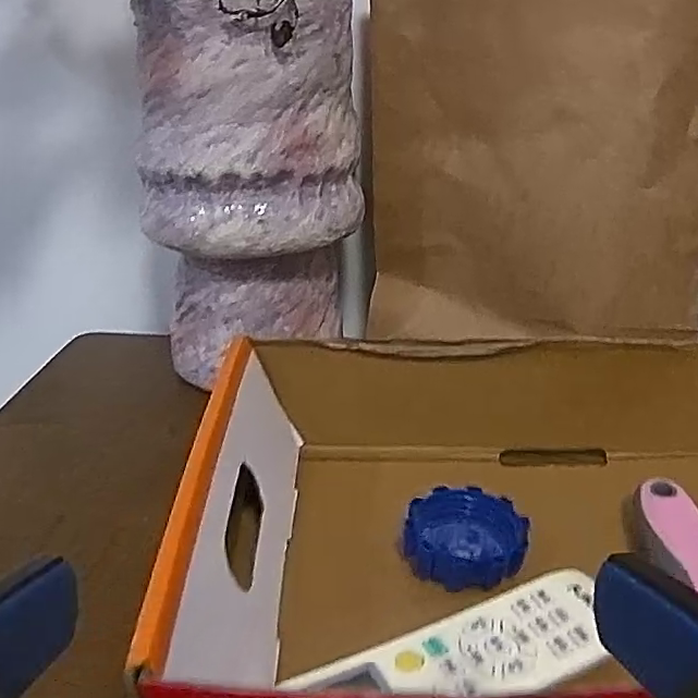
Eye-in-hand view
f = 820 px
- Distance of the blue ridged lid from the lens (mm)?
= 339
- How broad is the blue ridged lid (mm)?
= 54
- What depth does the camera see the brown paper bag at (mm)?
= 442
